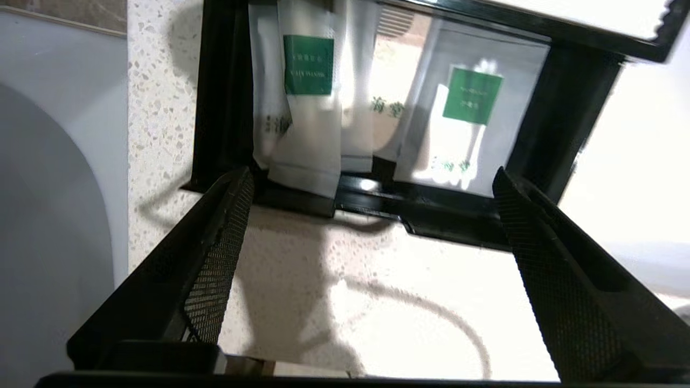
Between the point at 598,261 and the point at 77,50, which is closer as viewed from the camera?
the point at 598,261

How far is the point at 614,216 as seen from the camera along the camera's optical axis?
265mm

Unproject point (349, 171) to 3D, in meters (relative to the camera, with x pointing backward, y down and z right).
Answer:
(-0.224, -0.018, 0.003)

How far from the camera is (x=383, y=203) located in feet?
0.721

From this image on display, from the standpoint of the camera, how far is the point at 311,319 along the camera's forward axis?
28.8 centimetres

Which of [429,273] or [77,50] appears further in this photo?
[77,50]

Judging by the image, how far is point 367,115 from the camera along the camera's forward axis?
0.209m

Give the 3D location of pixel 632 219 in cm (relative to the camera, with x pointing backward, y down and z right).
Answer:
(-26.6, 1.4, 22.0)

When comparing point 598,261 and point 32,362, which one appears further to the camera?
point 32,362

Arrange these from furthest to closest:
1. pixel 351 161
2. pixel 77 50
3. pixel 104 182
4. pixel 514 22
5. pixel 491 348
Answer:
pixel 104 182 → pixel 77 50 → pixel 491 348 → pixel 351 161 → pixel 514 22

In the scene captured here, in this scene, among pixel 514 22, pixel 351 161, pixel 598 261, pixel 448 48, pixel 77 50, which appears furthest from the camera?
pixel 77 50

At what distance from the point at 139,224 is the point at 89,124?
0.291m

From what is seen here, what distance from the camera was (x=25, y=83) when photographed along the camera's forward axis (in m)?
0.439

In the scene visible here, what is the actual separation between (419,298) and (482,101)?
0.158m

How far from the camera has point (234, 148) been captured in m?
0.219

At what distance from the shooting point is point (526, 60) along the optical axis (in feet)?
0.648

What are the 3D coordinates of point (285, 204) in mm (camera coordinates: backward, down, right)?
(-201, 3, -33)

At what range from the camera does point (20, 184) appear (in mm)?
880

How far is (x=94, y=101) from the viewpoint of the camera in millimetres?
443

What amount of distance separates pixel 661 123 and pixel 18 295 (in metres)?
1.427

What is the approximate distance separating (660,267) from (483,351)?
156 mm

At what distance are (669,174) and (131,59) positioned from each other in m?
0.376

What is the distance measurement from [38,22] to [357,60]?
0.446 meters
